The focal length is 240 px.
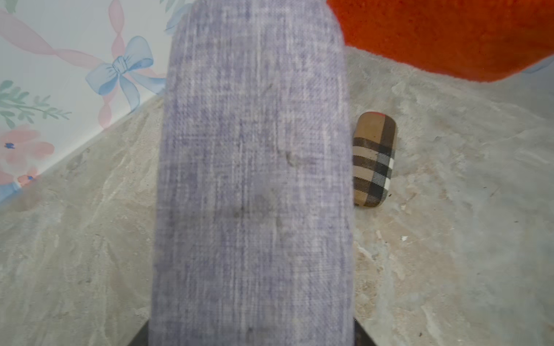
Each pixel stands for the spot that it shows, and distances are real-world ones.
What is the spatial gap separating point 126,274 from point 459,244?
437mm

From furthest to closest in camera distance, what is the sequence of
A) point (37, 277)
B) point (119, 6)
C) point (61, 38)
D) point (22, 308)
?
point (119, 6)
point (61, 38)
point (37, 277)
point (22, 308)

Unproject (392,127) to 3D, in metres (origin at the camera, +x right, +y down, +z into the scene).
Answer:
(0.175, -0.066, 0.398)

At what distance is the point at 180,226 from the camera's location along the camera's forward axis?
6.3 cm

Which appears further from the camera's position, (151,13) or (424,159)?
(151,13)

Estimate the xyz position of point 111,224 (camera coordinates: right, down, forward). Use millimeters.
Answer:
(-264, 77, 365)

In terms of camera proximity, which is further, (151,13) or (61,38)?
(151,13)

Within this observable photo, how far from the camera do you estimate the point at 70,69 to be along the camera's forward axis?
0.411 metres

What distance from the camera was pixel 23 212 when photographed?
384 millimetres

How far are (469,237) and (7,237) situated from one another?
68.7cm

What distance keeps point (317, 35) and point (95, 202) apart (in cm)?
46.0

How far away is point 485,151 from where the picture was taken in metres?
0.405

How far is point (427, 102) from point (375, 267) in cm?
30.7

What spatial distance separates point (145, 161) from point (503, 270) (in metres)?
0.532

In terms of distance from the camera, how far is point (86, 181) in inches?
16.23

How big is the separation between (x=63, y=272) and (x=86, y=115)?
29.2 cm

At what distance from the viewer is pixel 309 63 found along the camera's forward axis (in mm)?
69

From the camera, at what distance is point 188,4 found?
519 mm

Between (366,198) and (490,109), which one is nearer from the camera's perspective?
(366,198)

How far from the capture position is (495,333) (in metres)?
0.280

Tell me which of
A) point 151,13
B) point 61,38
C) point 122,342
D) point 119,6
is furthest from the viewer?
point 151,13

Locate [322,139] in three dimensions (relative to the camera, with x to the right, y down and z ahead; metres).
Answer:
(0.012, -0.009, 0.068)

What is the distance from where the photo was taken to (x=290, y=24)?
0.226ft
